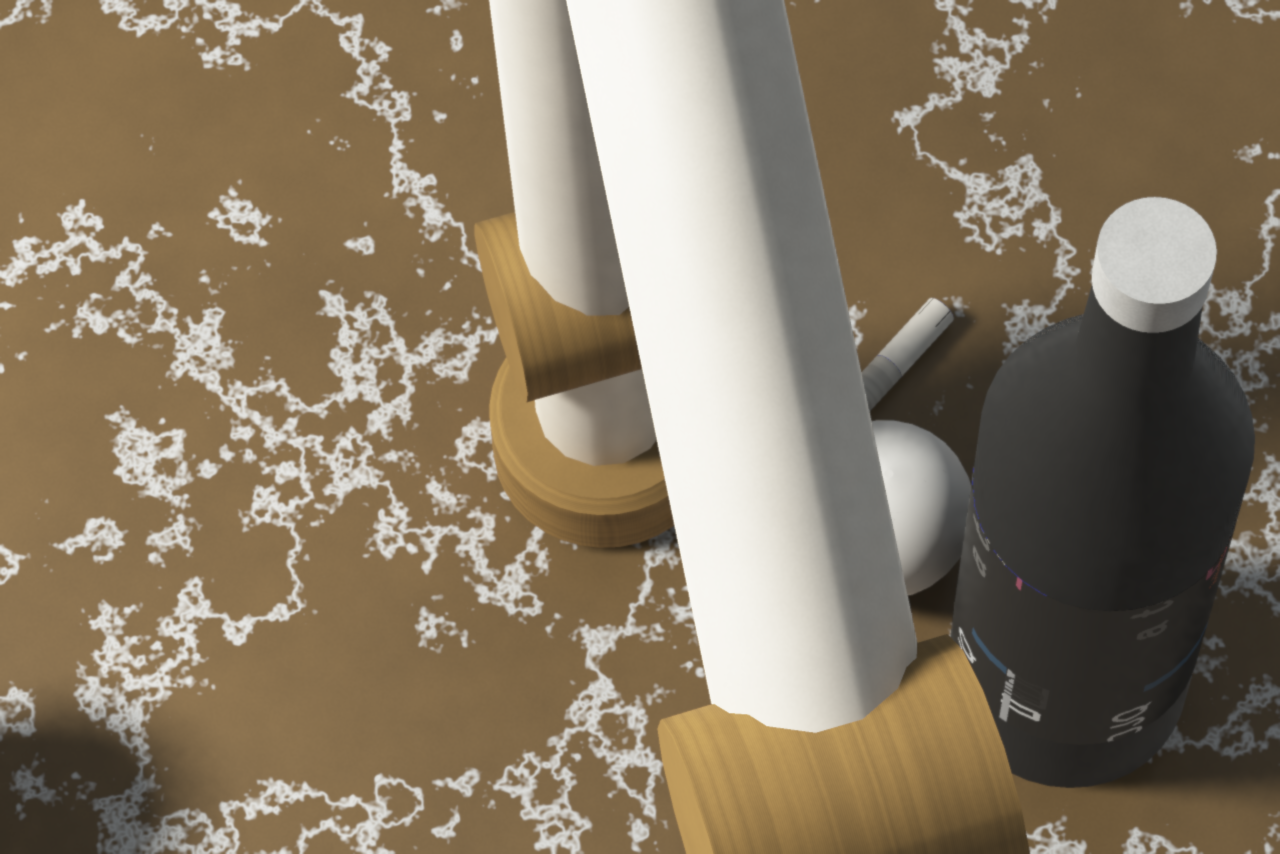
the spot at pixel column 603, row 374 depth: 4 feet
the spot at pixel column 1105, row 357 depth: 4 feet
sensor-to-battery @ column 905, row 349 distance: 5 feet
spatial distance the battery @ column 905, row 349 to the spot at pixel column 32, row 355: 1 foot
